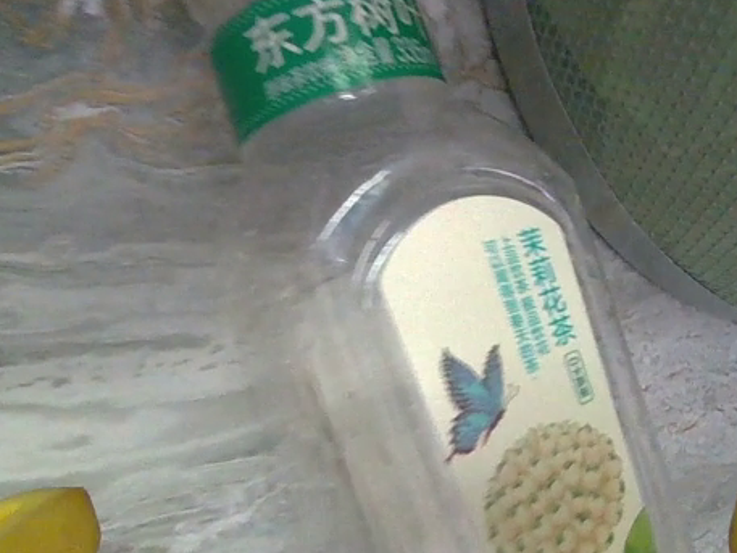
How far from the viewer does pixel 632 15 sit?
11.9 centimetres

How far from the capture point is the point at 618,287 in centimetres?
16.9

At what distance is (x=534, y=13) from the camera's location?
0.14 metres

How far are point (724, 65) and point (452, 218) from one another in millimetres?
61

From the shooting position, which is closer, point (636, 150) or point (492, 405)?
point (492, 405)

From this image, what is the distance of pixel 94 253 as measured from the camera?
12.8 centimetres

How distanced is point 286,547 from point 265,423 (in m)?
0.03

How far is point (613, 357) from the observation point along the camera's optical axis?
0.10 metres

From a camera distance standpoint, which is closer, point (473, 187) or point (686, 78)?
point (473, 187)

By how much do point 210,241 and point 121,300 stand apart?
21 mm

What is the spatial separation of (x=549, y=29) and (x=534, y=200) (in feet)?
0.20

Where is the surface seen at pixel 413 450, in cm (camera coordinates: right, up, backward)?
(0.6, -2.3, -8.4)

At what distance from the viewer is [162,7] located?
13.3 centimetres

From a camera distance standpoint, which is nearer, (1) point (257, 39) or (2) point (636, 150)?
(1) point (257, 39)

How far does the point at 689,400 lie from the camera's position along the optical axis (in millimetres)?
177

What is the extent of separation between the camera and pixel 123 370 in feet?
0.42

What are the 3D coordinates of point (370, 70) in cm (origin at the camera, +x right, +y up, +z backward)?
(0.0, 3.3, -10.0)
